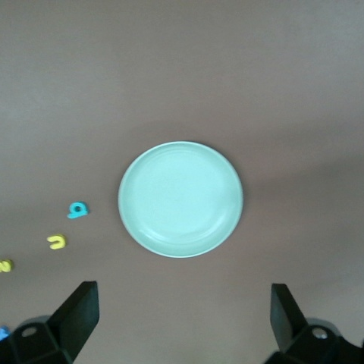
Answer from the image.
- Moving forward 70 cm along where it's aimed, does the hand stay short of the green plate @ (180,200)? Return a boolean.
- False
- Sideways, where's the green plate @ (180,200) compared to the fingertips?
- Left: 3.0 cm.
